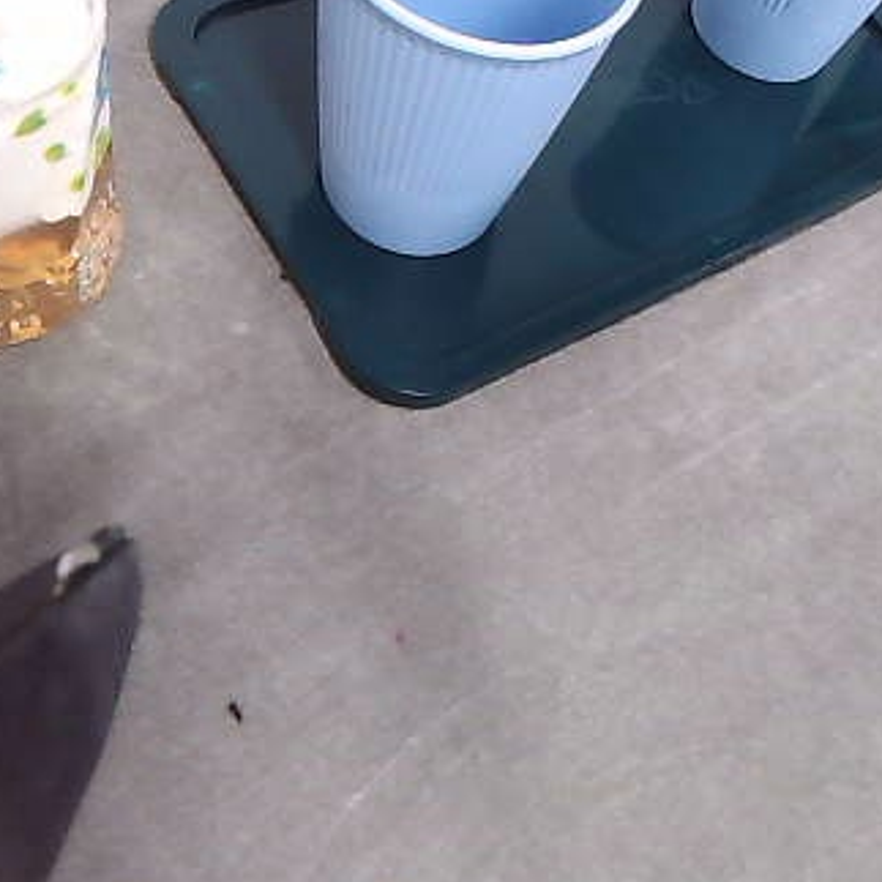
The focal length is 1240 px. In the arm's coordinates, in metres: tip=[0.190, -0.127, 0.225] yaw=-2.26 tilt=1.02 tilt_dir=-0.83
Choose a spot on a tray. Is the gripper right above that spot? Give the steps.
Tray: pixel (577, 244)
Going straight down, the gripper lands: below the image
Error right in the image ~ 0.045 m
Error up in the image ~ 0.192 m
Image right, in the arm's axes = (cos(yaw), sin(yaw)) = (cos(-2.26), sin(-2.26)) = (-0.636, -0.772)
Image up, in the arm's axes = (-sin(yaw), cos(yaw)) = (0.772, -0.636)
Move = error right * image right + error up * image up = 0.045 * (-0.636, -0.772) + 0.192 * (0.772, -0.636) = (0.120, -0.157) m
Target = tip + move = (0.190, -0.127) + (0.120, -0.157) = (0.310, -0.284) m
Distance to move = sqrt(0.120**2 + (-0.157)**2) = 0.198 m
Lined up (within 0.02 m)? 0.198 >= 0.02, so no
